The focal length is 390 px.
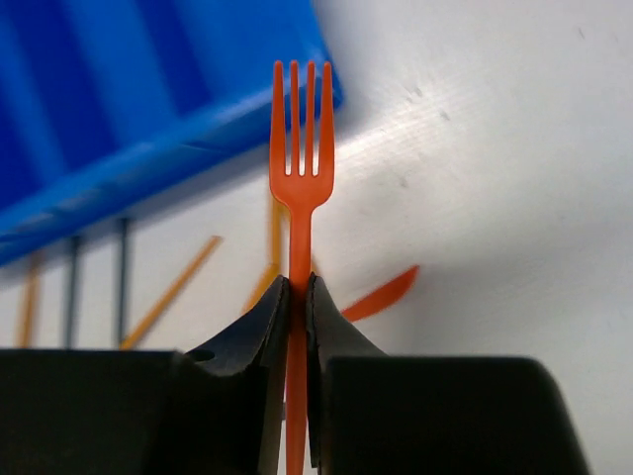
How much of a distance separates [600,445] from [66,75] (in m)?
0.455

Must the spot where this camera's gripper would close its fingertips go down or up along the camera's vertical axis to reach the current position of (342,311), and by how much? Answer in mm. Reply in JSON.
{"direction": "down", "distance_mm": 31}

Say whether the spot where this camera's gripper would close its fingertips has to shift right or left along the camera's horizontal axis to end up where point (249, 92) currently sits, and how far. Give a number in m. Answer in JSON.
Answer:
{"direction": "left", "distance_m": 0.027}

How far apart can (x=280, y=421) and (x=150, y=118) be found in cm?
26.0

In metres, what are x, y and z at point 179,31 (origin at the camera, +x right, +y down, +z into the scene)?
(-0.098, -0.151, 0.272)

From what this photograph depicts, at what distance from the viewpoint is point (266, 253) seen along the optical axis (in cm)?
28.0

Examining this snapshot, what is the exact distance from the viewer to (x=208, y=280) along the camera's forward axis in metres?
0.295

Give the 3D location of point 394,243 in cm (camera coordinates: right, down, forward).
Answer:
(5.1, 0.0, 25.7)

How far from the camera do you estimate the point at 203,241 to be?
0.292m

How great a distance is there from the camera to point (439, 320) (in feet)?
0.839

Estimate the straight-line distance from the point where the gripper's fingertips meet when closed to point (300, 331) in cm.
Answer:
2.5

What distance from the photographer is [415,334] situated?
261mm

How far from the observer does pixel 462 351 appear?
0.834ft

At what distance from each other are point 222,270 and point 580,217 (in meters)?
0.239

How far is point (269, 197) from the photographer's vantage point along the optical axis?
10.83 inches

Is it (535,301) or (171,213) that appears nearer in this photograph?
(535,301)

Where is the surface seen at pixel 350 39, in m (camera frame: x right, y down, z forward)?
(0.022, -0.132, 0.249)

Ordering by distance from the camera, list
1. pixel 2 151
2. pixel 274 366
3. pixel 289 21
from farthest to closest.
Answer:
1. pixel 2 151
2. pixel 289 21
3. pixel 274 366

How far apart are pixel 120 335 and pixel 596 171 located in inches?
14.23

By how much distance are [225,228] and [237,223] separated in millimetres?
11

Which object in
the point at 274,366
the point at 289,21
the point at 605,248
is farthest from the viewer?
the point at 289,21

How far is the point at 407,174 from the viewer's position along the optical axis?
25.0 centimetres

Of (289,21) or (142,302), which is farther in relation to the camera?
(142,302)

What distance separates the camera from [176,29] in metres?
0.272

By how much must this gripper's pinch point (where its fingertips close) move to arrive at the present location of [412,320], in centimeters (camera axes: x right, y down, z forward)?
(7.1, 3.5, 11.1)

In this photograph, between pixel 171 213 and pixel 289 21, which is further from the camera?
pixel 171 213

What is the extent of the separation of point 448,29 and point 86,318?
351 mm
